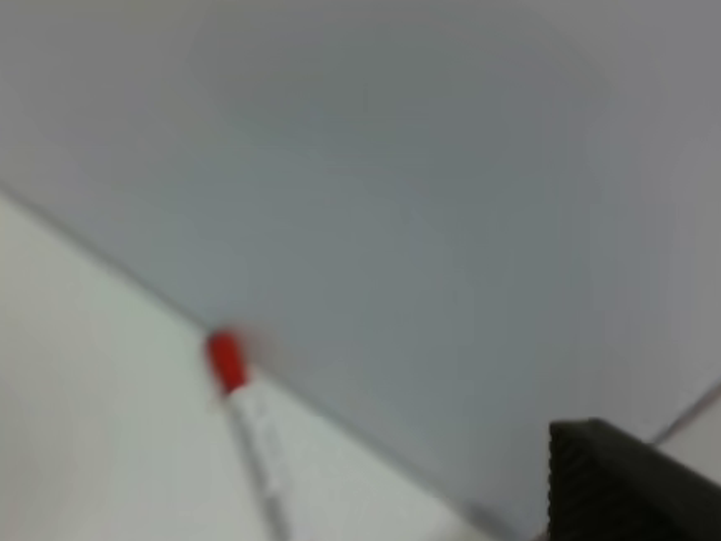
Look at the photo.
I'm checking: pixel (549, 191) further than 0.63 m from the camera? no
how about pixel (648, 317), is it farther than 0.2 m from the camera yes
camera to pixel (566, 161) distance pls
Use a full sentence. The distance between the lens and pixel (566, 161) is 0.348 m.
How far apart are pixel (226, 360) and pixel (542, 292) in real space, point to point? Tell me briefly. Straight-line distance, pixel (226, 360) to pixel (542, 292): 0.199 m.
Estimate depth: pixel (226, 360). Use a full sentence. Relative to the camera, pixel (226, 360) sits at a depth of 0.531 m.
depth of pixel (453, 214)
Use a full sentence. Looking through the camera, pixel (453, 214) is about 0.390 m away.
Could you estimate how far pixel (580, 77) is from the camera? Use a full sentence. The camera sees pixel (580, 77) at a depth of 0.323 m.
Pixel (648, 317) from pixel (566, 161), distance? Use a full sentence. The distance from pixel (648, 317) to pixel (566, 161) is 0.073 m.
